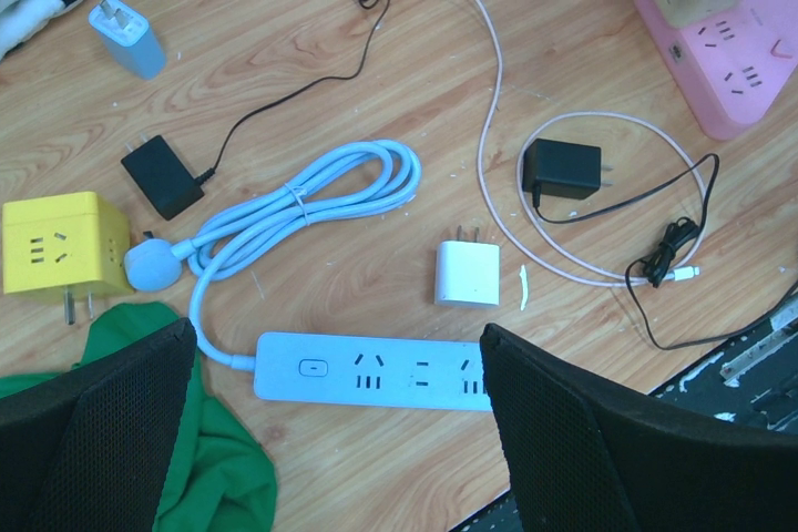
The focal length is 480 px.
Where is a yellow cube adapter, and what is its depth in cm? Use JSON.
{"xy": [65, 232], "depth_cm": 29.2}
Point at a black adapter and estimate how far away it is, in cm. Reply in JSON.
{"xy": [167, 183], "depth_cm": 33.5}
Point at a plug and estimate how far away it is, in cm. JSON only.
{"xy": [468, 259], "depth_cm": 32.8}
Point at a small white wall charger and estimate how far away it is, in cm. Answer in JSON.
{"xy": [122, 27], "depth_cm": 34.2}
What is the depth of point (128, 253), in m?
0.320
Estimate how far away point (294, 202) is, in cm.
33.7
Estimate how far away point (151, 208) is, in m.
0.357
